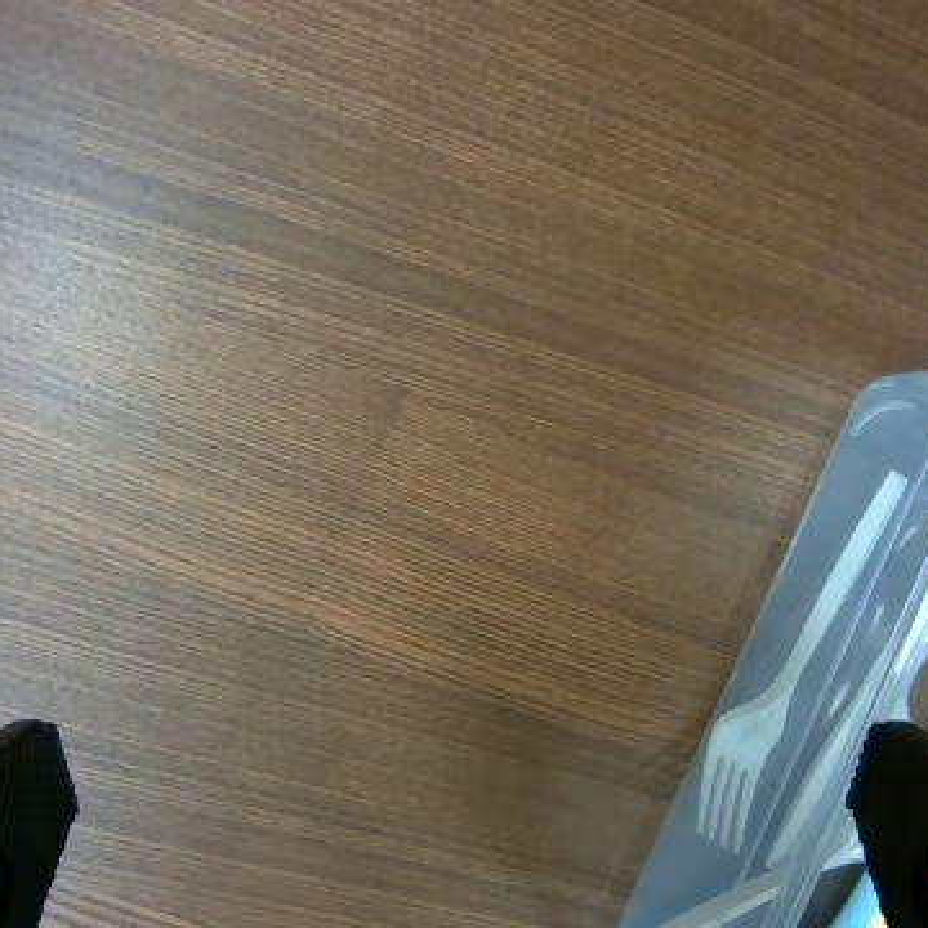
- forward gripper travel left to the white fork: 0.193m
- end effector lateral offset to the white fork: Right: 0.114m
